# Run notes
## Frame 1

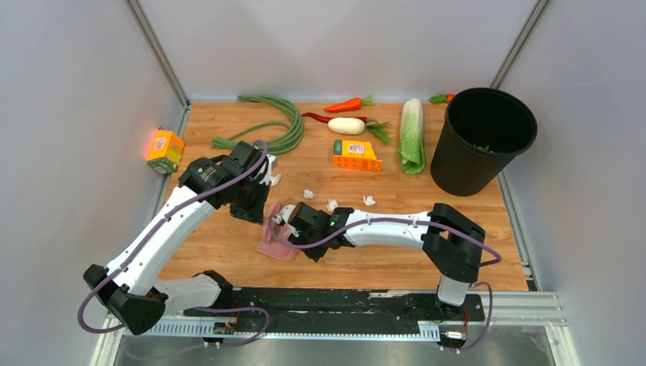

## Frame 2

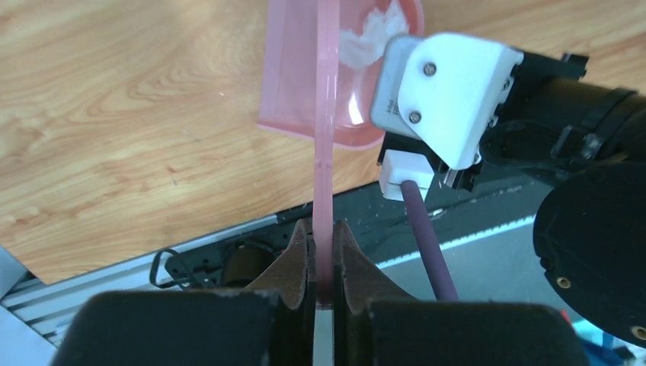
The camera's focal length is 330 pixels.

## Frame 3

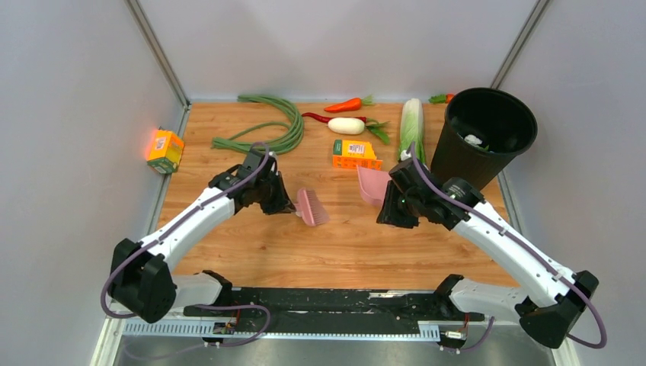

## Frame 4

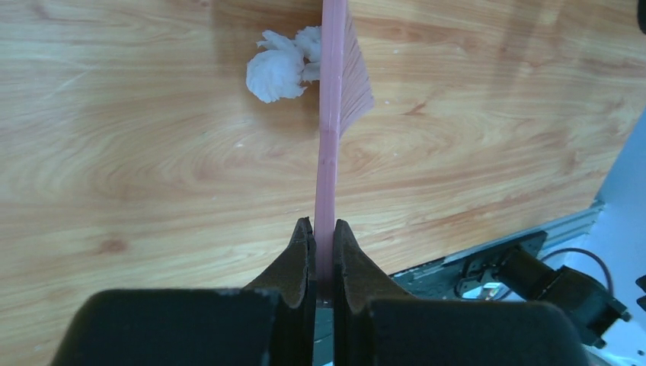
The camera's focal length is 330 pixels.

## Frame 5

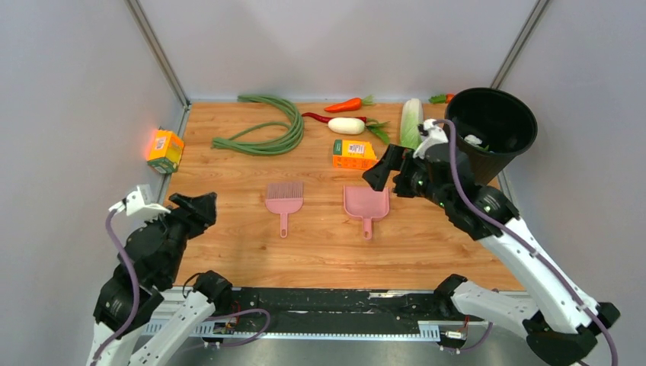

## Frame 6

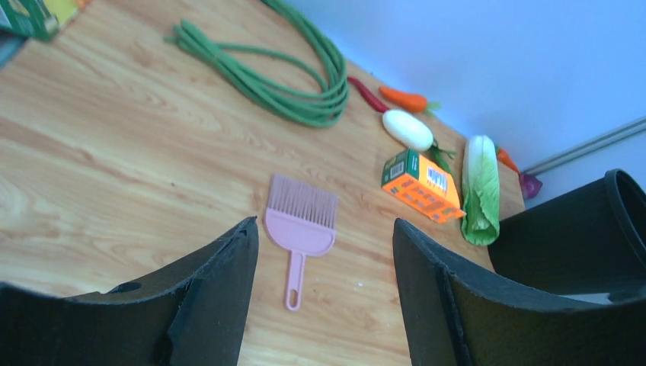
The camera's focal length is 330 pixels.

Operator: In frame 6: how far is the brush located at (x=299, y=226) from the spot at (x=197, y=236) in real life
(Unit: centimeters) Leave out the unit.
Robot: 14.9
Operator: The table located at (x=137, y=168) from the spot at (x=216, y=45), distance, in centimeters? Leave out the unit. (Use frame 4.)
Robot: 9.1
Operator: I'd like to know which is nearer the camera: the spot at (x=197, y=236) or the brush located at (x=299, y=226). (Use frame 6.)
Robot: spot at (x=197, y=236)
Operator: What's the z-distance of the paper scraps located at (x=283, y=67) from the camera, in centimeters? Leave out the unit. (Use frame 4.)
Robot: 20.3
